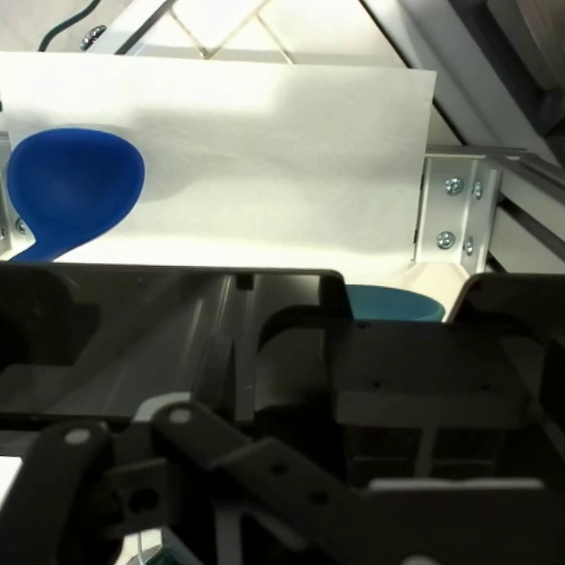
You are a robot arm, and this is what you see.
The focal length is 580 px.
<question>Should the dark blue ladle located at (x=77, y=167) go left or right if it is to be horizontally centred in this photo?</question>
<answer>right</answer>
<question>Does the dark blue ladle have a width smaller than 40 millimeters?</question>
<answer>no</answer>
